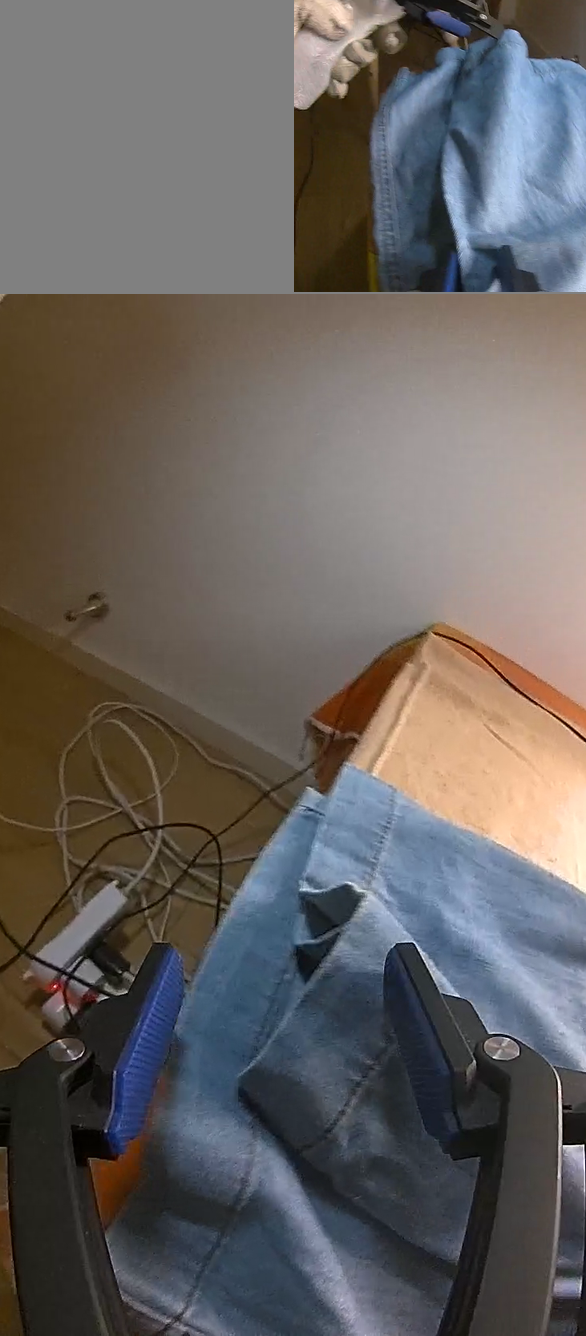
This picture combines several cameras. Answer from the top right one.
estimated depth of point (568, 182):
0.154 meters
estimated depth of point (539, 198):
0.147 meters
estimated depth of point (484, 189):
0.143 meters
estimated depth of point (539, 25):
0.979 meters
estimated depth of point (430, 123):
0.197 meters
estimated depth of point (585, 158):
0.167 meters
